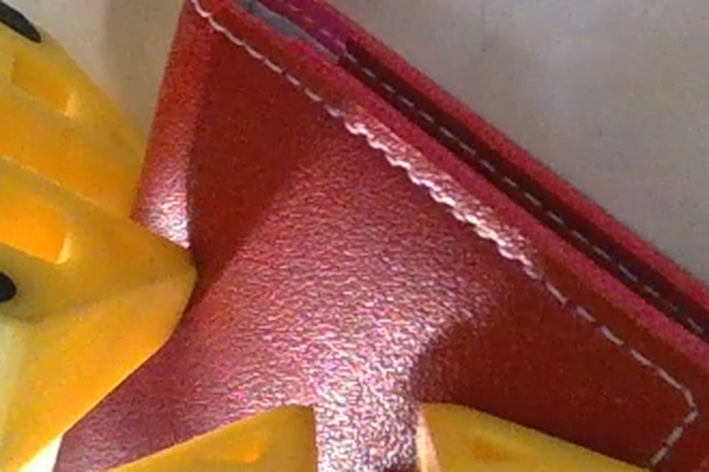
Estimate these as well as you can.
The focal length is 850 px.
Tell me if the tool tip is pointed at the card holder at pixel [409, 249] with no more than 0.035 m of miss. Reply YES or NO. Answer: YES
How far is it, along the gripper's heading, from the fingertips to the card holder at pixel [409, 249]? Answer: 0.006 m
